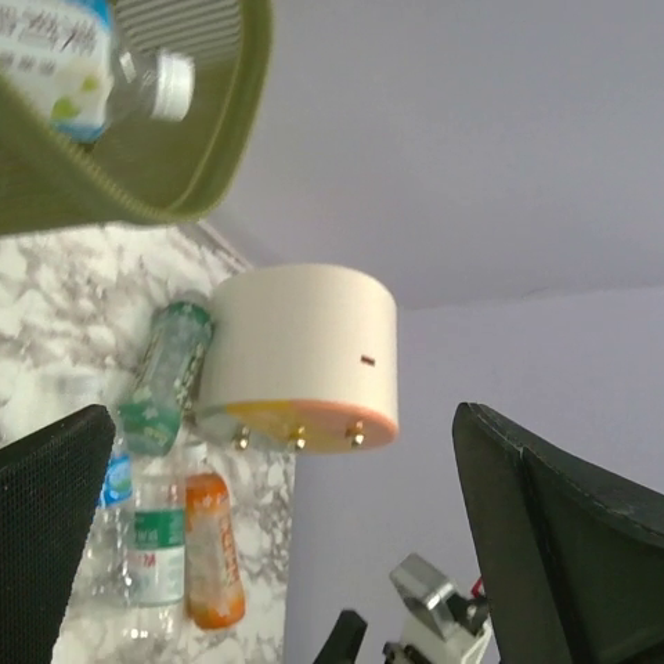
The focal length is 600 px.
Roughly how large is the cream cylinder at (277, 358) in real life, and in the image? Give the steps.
Physical size ≈ 22.2 cm
Edges: (205, 358), (396, 358)
Size in the image = 396 - 205 = 191 px
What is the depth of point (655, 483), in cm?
85.1
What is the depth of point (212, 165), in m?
0.305
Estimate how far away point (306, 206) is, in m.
0.789
